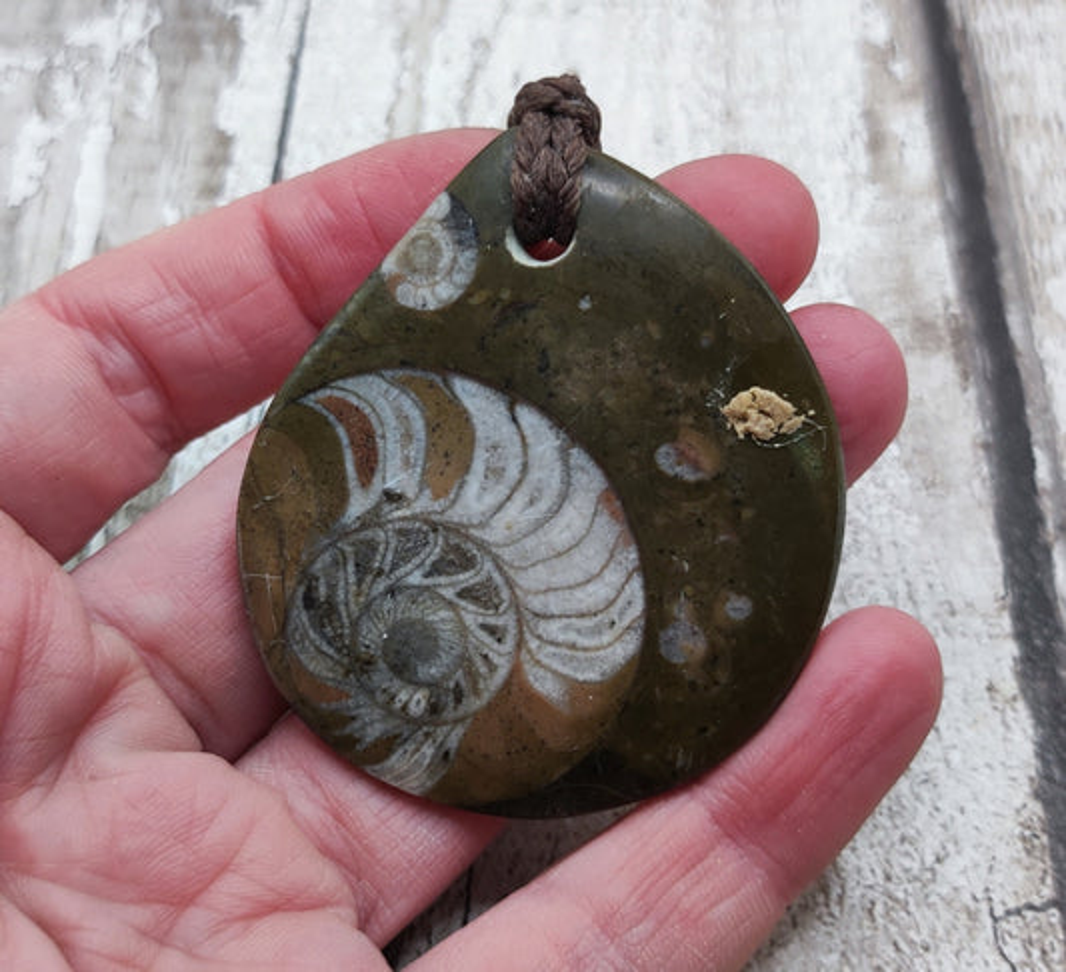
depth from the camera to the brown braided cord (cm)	15.3
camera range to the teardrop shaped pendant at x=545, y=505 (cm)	15.7
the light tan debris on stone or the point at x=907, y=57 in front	light tan debris on stone
